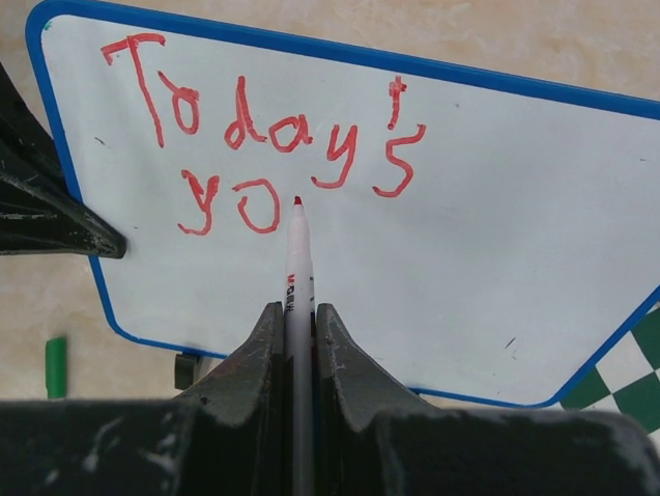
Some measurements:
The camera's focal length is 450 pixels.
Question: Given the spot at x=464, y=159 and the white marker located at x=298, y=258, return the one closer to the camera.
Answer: the white marker located at x=298, y=258

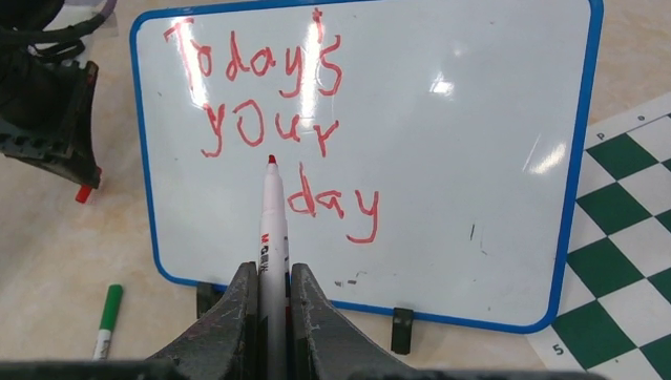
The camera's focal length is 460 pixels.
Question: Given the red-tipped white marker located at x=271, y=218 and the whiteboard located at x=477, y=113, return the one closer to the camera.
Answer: the red-tipped white marker

